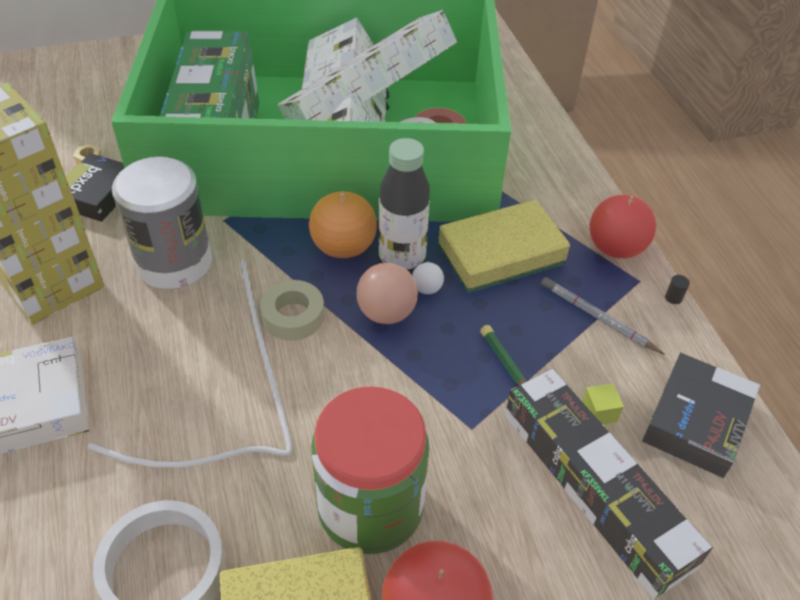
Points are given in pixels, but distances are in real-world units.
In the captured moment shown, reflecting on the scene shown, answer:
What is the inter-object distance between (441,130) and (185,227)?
256mm

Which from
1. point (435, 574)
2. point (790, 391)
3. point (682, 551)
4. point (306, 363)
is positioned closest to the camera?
point (435, 574)

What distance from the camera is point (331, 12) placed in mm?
981

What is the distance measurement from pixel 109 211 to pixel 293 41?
30.9 cm

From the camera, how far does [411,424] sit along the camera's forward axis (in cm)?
59.0

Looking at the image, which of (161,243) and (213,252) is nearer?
(161,243)

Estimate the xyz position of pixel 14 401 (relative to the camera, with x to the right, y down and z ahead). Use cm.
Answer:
(-31.9, 8.4, 69.5)

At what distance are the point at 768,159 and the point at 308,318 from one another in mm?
2059

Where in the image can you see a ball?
[428, 278]

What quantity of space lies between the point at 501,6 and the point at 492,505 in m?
1.803

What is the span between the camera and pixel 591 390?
2.368ft

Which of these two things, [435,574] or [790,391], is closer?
[435,574]

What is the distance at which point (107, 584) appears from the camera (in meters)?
0.601

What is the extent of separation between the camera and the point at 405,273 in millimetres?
770

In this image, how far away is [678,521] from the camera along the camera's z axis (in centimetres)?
62.7

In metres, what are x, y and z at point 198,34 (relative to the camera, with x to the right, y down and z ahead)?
(-0.224, -0.295, 0.933)

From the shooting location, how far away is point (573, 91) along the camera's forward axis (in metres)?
2.493

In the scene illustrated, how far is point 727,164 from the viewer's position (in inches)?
94.80
